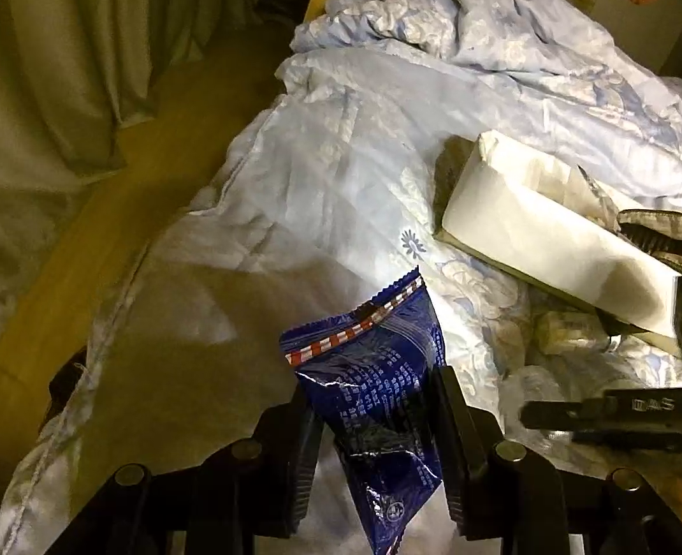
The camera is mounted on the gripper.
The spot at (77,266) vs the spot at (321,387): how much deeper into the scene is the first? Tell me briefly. Close to 72.3 centimetres.
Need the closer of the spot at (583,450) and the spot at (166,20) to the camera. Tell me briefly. The spot at (583,450), it seems.
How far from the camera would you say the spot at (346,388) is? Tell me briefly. Looks like 9.7 centimetres.
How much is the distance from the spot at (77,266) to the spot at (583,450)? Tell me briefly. I get 103.0 centimetres.
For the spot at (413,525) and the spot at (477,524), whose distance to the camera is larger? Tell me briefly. I think the spot at (413,525).
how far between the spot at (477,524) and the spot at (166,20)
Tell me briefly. ~169.8 centimetres
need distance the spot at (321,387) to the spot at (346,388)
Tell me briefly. Somewhere around 0.6 centimetres.
